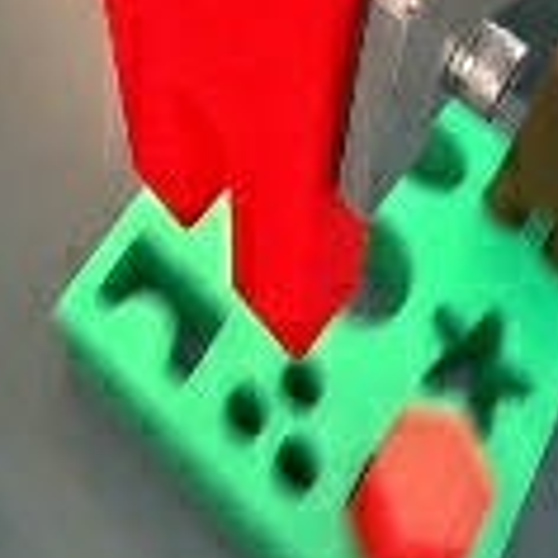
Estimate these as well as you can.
Estimate the camera's range to the surface at <404, 423>. Report lengths in cm. ~33.1cm
what is distance of the surface at <49, 432> to the camera
Report lengths in cm. ~41.3cm
What distance is the surface at <63, 309> from the camera at? Report lengths in cm. ~38.4cm
How far from the surface at <461, 276> is the surface at <531, 224>? Report lengths in cm. ~5.2cm
How much distance separates the camera from the surface at <531, 224>? Report lengths in cm. ~43.5cm
From the surface at <404, 423>, how far is the surface at <49, 432>? Report lengths in cm. ~20.1cm
